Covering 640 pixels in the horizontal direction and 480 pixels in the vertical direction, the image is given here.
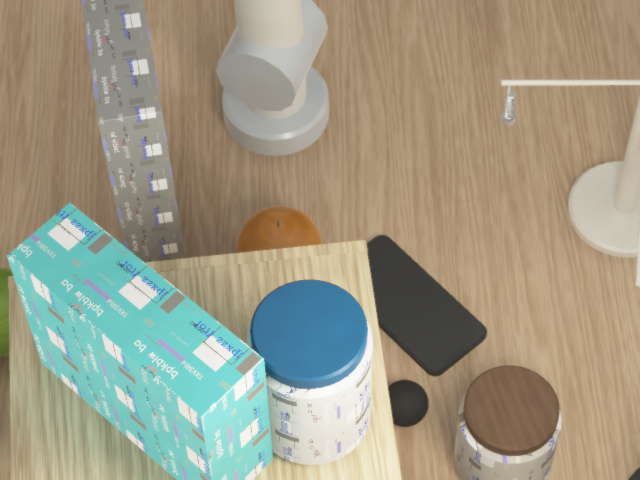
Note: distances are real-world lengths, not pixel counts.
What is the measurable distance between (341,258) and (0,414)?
38.5cm

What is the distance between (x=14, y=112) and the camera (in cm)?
169.3

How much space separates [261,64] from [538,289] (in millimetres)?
341

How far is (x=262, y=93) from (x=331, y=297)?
47.1 cm

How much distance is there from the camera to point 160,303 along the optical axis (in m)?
1.124

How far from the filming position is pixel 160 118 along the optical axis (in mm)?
1324

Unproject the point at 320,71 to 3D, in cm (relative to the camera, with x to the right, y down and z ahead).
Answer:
(0.1, -17.7, 171.7)

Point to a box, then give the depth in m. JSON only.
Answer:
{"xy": [143, 352], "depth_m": 1.103}

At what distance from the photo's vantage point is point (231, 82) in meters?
1.588

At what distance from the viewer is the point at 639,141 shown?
1.499 meters

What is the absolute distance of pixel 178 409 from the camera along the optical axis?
1.100m

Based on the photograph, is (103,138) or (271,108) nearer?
(103,138)

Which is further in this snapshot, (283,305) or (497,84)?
(497,84)

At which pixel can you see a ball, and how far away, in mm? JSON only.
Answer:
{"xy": [407, 402], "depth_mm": 1459}

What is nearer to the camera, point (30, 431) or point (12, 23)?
point (30, 431)

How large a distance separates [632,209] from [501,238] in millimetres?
130

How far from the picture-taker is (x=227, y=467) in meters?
1.167

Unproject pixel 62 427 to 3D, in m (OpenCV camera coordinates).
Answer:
(-0.197, 0.143, 1.250)

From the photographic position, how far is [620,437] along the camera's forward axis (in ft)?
4.864
